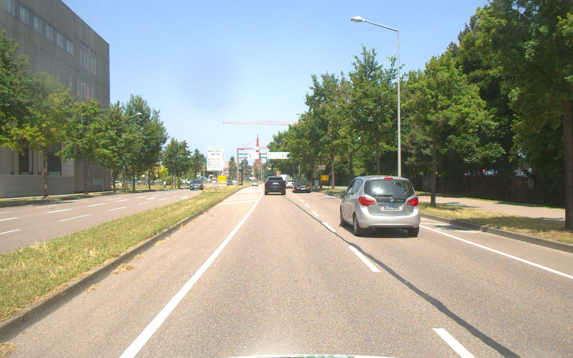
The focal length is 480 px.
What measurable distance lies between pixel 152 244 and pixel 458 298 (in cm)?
677

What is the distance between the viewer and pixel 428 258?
369 inches

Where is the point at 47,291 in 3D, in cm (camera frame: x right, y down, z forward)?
(-283, 128, 560)

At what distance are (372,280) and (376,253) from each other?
262 cm

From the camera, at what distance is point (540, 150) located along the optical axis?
22.4 meters

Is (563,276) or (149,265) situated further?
(149,265)

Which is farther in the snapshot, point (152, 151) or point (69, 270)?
point (152, 151)

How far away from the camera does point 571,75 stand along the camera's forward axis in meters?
10.7

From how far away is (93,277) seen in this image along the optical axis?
6766mm

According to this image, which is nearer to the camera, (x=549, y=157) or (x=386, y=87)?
(x=549, y=157)

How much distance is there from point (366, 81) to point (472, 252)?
22.2 meters

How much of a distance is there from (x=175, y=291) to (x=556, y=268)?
21.1 ft

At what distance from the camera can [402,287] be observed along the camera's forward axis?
22.3 feet

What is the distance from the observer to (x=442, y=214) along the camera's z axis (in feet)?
59.4

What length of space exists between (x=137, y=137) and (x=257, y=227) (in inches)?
2009

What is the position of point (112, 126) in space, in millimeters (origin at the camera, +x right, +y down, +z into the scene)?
(-22333, -5958, 60119)

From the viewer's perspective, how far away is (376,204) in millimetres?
11998

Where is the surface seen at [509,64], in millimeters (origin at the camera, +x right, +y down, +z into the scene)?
(5649, -2746, 12441)

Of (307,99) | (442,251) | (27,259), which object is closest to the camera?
(27,259)

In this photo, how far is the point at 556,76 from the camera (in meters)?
12.4

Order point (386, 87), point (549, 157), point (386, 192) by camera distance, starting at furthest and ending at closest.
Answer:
point (386, 87) > point (549, 157) > point (386, 192)

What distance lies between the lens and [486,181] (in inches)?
1687

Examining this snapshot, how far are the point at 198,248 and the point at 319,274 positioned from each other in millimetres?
3594
